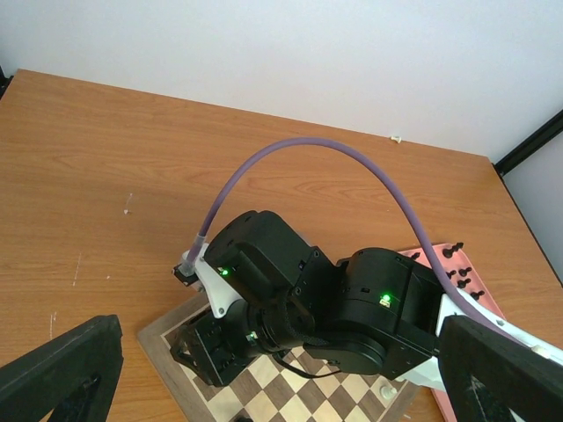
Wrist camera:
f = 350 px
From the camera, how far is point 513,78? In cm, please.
About 72 centimeters
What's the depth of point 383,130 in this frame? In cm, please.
About 82 centimeters
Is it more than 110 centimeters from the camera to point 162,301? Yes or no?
No
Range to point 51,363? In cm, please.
About 7 centimeters
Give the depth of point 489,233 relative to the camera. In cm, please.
About 76 centimeters
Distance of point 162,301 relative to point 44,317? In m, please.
About 0.14 meters
